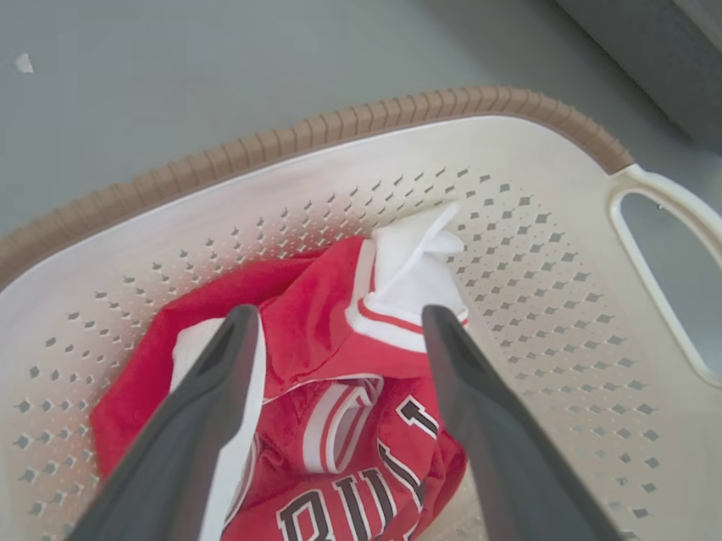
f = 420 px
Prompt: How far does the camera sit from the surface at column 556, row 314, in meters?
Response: The surface at column 556, row 314 sits 0.227 meters from the camera.

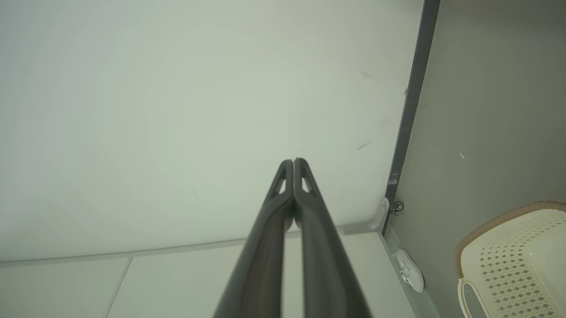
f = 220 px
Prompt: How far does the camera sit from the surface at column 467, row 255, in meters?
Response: The surface at column 467, row 255 sits 0.404 meters from the camera.

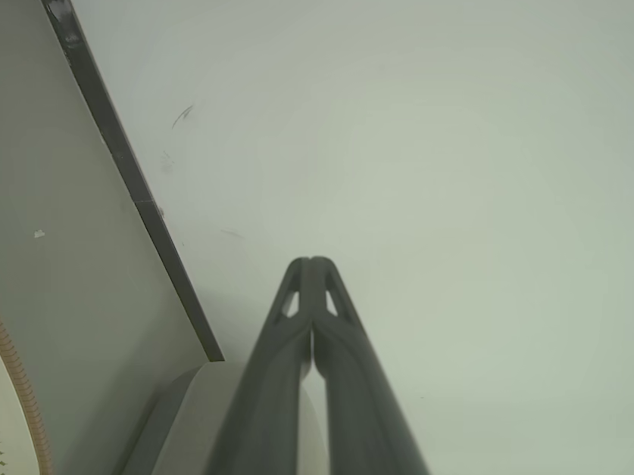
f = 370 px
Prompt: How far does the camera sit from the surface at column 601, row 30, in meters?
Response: The surface at column 601, row 30 sits 0.510 meters from the camera.

